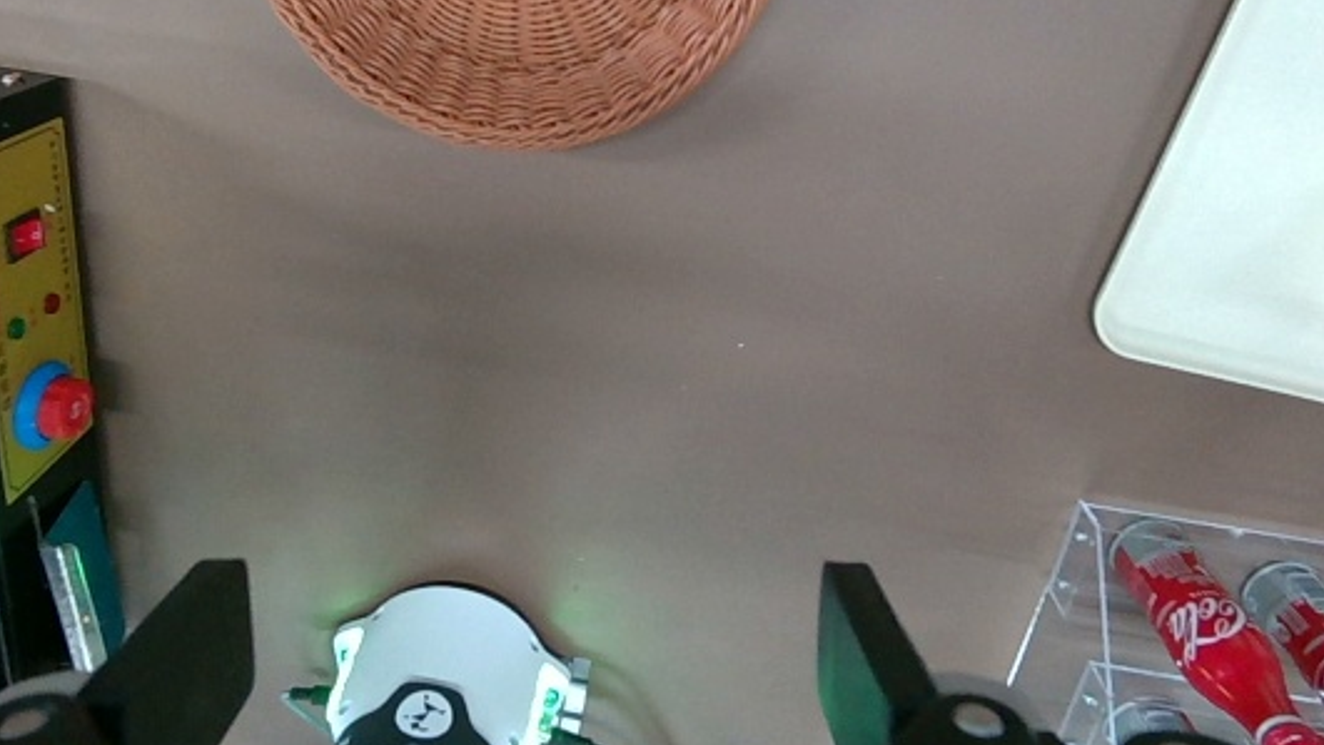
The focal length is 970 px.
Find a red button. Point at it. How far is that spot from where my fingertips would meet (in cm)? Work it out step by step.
Where the fingertips would meet: at (543, 576), depth ≈ 16.3 cm
Red button: at (68, 397), depth ≈ 63.9 cm
Ahead = object depth - fingertip depth = 63.9 - 16.3 = 47.6 cm
Right of the fingertips ≈ -35.1 cm
Down from the fingertips ≈ 3.4 cm
Straight-line distance = √(ahead² + right² + down²) = √(47.6² + (-35.1)² + 3.4²) = 59.2 cm
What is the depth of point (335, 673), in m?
0.80
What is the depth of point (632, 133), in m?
0.59
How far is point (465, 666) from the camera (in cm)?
67.6
